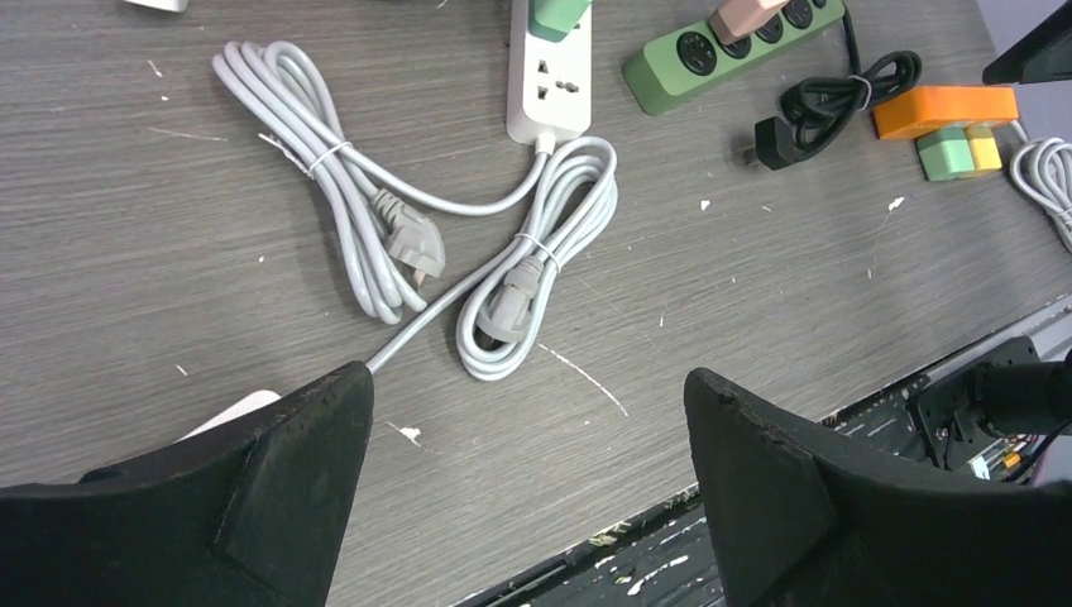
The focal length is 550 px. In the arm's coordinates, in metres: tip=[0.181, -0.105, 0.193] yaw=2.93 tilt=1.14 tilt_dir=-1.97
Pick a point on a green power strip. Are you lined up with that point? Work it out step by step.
Green power strip: at (683, 62)
Going straight down, the gripper lands at: (410, 404)
Gap right in the picture ≈ 0.181 m
Gap up in the picture ≈ 0.254 m
Picture right, in the arm's axes = (cos(yaw), sin(yaw)) = (cos(2.93), sin(2.93)) = (-0.978, 0.210)
Picture up, in the arm's axes = (-sin(yaw), cos(yaw)) = (-0.210, -0.978)
Move = gap right × picture right + gap up × picture up = 0.181 × (-0.978, 0.210) + 0.254 × (-0.210, -0.978) = (-0.230, -0.210) m
Target = tip + move = (0.181, -0.105) + (-0.230, -0.210) = (-0.049, -0.315) m
Length of the move = √((-0.230)² + (-0.210)²) = 0.311 m
Lined up (within 0.02 m)? 0.311 ≥ 0.02, so no
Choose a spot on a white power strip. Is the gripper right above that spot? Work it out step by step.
White power strip: at (549, 94)
Going straight down, the gripper lands at: (410, 404)
Gap right in the picture ≈ 0.072 m
Gap up in the picture ≈ 0.199 m
Picture right, in the arm's axes = (cos(yaw), sin(yaw)) = (cos(2.93), sin(2.93)) = (-0.978, 0.210)
Picture up, in the arm's axes = (-sin(yaw), cos(yaw)) = (-0.210, -0.978)
Move = gap right × picture right + gap up × picture up = 0.072 × (-0.978, 0.210) + 0.199 × (-0.210, -0.978) = (-0.112, -0.180) m
Target = tip + move = (0.181, -0.105) + (-0.112, -0.180) = (0.069, -0.285) m
Length of the move = √((-0.112)² + (-0.180)²) = 0.212 m
Lined up (within 0.02 m)? 0.212 ≥ 0.02, so no
